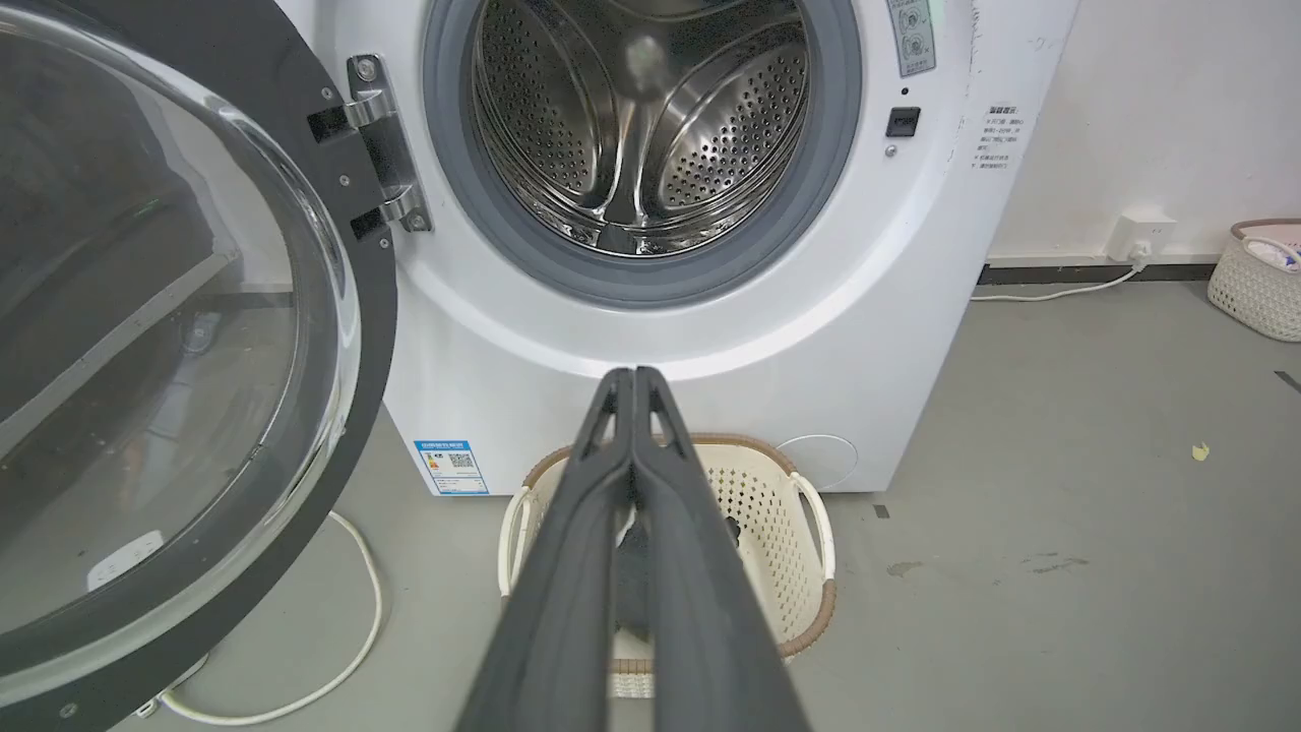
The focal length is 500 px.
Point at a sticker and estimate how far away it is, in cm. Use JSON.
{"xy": [1000, 143], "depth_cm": 36.7}
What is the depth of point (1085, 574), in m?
0.567
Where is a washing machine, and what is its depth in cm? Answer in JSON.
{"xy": [427, 204], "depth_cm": 42.9}
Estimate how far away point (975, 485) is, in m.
0.675
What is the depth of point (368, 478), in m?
0.738
